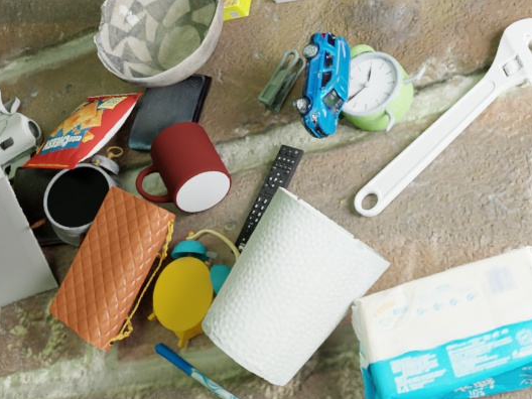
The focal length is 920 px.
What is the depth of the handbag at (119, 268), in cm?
109.2
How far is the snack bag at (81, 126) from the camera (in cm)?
121.8
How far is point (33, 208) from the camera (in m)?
1.226
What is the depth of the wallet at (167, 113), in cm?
118.4
